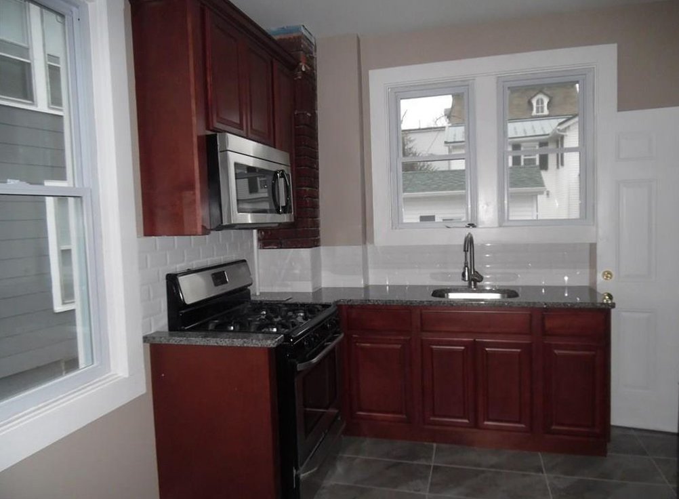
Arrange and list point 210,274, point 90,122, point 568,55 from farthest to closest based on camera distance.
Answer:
1. point 568,55
2. point 210,274
3. point 90,122

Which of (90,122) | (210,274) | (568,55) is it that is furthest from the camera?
(568,55)

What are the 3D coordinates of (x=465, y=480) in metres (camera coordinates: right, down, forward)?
(0.66, 1.21, 2.59)

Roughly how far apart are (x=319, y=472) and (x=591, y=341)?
163cm

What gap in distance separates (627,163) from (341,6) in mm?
2005

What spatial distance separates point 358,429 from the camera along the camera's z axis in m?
3.09

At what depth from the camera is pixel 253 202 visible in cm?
248

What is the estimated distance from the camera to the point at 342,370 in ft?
9.95

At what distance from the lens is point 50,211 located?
1.90 metres

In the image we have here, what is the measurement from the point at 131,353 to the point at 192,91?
1.17 m

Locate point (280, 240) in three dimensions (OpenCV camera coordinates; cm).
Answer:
(-40, -6, 337)

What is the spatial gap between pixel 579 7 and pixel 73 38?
9.47 feet

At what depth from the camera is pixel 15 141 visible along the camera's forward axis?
1.74 meters

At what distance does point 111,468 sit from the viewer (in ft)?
6.63

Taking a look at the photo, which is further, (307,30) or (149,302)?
(307,30)

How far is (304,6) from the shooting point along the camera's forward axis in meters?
2.93

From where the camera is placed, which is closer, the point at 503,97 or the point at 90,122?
the point at 90,122

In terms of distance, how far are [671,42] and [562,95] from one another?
66cm

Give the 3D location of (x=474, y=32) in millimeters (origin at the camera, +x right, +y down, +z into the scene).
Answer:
(902, -1457, 3305)

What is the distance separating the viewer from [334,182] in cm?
349

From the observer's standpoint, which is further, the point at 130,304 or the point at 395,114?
the point at 395,114

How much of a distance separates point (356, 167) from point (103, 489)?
2378 mm

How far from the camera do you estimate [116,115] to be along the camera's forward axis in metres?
2.06
